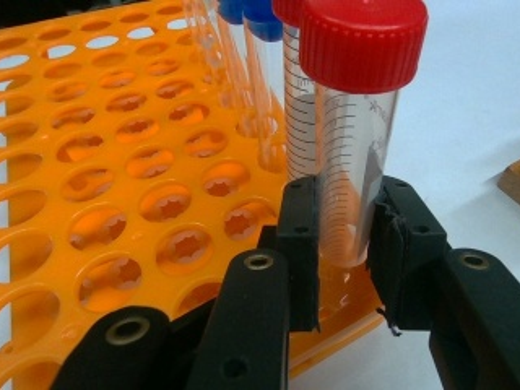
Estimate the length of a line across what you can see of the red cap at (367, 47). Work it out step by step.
True size ≈ 1.9 cm
Endpoints: (301, 47), (421, 47)
Size in pixels = 421 - 301 = 120 px
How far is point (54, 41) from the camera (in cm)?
19.9
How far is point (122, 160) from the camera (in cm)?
13.7
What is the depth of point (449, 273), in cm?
6.8
